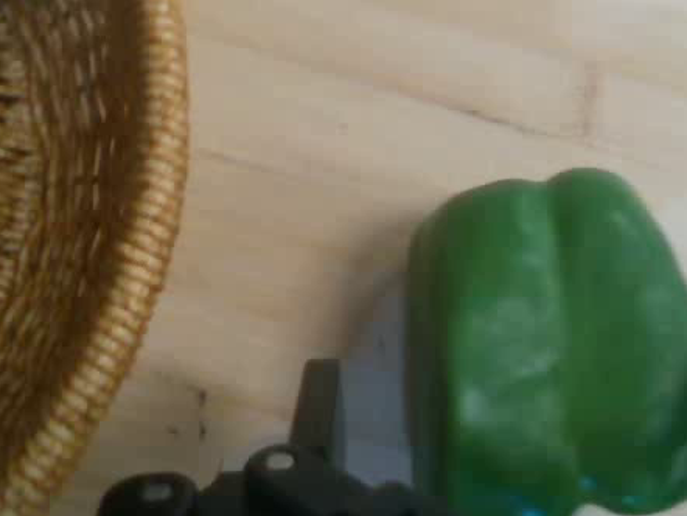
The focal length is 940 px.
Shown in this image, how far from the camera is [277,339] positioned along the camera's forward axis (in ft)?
0.82

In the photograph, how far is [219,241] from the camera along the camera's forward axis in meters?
0.25

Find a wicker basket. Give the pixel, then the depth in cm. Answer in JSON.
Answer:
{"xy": [48, 300], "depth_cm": 23.5}

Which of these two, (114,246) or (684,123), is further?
(684,123)

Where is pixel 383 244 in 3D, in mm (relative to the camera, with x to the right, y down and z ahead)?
(11, -4, 256)

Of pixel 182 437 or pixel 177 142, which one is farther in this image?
pixel 182 437

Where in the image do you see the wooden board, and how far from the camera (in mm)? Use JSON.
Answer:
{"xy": [389, 114], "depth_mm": 262}

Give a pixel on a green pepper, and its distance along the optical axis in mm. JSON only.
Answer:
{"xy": [558, 347], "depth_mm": 193}

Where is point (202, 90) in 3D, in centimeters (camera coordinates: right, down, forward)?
(-3.9, -4.6, 25.8)

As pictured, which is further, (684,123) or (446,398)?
(684,123)

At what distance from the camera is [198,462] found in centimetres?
24.4

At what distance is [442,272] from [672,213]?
97mm

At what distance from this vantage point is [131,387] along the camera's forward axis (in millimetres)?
246

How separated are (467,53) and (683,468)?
131 millimetres

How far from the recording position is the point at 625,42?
27.1cm

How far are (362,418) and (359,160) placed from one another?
0.230 ft

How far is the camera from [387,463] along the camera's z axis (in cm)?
24.8

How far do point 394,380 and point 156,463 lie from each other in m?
0.06

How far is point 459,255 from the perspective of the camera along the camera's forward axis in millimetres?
202

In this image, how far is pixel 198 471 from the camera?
0.800 feet
